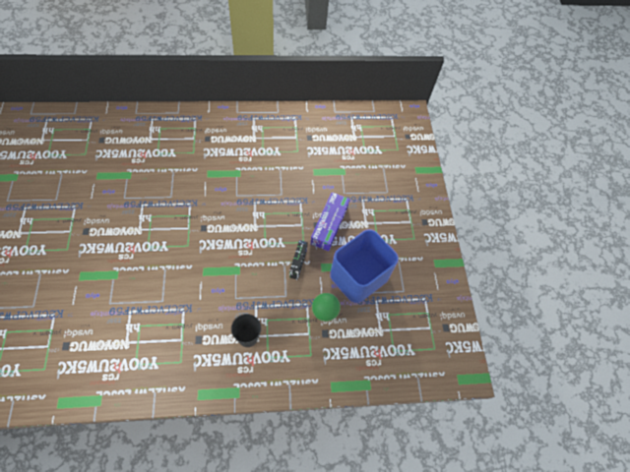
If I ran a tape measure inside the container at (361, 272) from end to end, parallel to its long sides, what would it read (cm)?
approximately 12.1 centimeters

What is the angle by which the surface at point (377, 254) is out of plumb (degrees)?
approximately 1 deg

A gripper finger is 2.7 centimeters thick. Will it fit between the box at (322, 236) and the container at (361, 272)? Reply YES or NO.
YES

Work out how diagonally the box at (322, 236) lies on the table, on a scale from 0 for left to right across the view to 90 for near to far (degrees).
approximately 68 deg

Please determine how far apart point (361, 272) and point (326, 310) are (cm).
approximately 16.5 centimeters

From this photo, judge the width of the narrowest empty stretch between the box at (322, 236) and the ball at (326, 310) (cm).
approximately 13.0 centimeters

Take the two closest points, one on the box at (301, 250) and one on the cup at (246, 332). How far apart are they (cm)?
approximately 14.6 centimeters

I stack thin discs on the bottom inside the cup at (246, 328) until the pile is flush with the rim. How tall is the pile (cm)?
approximately 7.1 centimeters

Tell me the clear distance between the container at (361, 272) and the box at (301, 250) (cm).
approximately 7.3 centimeters

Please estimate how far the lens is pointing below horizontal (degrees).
approximately 62 deg

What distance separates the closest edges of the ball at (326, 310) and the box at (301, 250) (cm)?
approximately 7.1 centimeters

